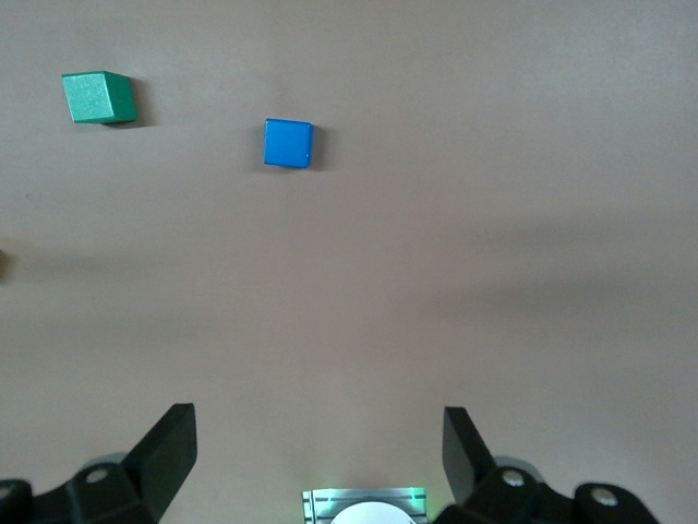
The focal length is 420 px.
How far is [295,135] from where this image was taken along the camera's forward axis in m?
0.46

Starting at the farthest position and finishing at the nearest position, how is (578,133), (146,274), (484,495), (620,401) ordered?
1. (620,401)
2. (146,274)
3. (578,133)
4. (484,495)

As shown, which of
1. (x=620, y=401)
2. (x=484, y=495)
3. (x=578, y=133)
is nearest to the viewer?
(x=484, y=495)

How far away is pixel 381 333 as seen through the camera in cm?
57.4

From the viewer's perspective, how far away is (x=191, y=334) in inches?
22.79

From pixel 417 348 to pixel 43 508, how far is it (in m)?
0.51

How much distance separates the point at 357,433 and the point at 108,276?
1.344 ft

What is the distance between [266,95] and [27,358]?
1.636ft

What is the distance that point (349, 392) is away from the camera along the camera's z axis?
600 millimetres

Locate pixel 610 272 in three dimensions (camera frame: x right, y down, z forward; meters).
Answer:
(0.336, 0.011, 0.545)

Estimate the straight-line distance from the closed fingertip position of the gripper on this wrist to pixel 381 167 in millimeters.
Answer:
394

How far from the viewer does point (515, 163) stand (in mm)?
509

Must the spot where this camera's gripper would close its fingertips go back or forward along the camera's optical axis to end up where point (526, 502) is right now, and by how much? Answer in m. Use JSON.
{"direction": "back", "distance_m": 0.068}

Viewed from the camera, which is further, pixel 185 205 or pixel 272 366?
pixel 272 366

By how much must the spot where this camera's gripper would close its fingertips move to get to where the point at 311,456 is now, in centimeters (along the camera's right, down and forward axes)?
(-5.0, 23.1, 46.9)

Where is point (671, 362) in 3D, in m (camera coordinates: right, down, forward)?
(0.443, 0.138, 0.580)

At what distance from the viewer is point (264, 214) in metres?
0.53

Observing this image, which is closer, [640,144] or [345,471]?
[640,144]

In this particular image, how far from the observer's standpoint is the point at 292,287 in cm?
55.7

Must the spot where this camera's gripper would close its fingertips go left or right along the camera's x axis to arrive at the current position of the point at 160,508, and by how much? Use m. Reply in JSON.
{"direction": "left", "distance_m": 0.045}

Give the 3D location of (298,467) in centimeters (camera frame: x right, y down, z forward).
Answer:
(-8.1, 31.0, 63.8)

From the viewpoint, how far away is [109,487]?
10.2 centimetres

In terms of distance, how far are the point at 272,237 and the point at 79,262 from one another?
0.26m

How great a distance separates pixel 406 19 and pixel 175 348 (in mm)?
511

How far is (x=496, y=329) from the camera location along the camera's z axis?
57.0 centimetres

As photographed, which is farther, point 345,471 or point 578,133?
point 345,471

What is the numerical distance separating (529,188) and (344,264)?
0.25 m
